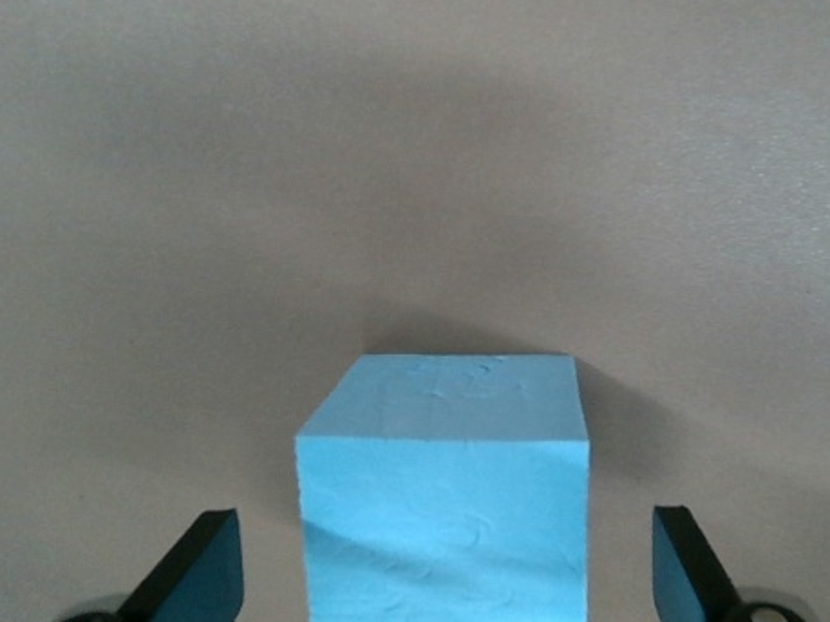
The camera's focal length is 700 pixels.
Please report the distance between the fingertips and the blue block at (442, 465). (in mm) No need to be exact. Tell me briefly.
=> The blue block at (442, 465) lies roughly 29 mm from the fingertips.
